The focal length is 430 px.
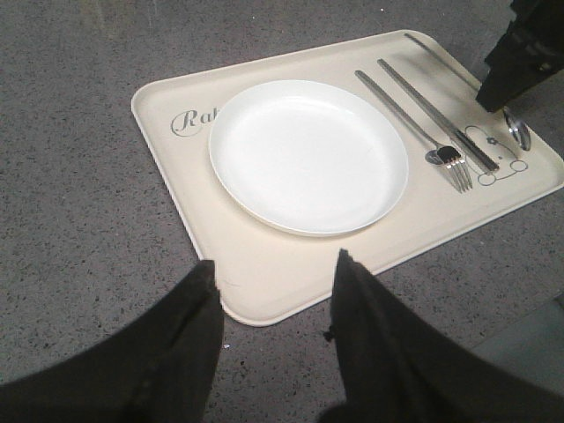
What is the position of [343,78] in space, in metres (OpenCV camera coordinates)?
(0.068, -0.126, 0.484)

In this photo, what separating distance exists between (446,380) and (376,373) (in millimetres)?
20

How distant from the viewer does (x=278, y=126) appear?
0.42 metres

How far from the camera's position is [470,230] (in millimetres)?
384

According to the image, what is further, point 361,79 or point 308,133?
point 361,79

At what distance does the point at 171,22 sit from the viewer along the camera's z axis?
0.51m

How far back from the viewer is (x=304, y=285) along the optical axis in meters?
0.33

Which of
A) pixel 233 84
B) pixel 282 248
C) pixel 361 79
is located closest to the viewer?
pixel 282 248

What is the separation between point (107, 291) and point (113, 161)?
121 mm

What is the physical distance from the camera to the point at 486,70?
0.53 metres

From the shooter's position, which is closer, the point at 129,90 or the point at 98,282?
the point at 98,282

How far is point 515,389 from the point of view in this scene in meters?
0.07

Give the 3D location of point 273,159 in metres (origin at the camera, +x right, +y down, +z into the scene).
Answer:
(-0.008, -0.030, 0.398)

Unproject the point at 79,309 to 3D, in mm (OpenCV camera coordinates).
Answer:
(-140, 81, 300)

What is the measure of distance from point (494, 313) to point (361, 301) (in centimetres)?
29.0

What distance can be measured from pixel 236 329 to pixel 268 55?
31.6 centimetres

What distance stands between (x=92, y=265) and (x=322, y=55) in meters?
0.34

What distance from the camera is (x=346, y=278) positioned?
11.5 cm

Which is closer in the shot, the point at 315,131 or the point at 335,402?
the point at 335,402

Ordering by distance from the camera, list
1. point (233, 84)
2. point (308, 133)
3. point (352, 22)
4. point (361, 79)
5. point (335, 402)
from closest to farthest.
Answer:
point (335, 402), point (308, 133), point (233, 84), point (361, 79), point (352, 22)

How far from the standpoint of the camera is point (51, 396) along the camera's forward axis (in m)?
0.06

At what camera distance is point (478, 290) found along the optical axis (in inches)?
13.78
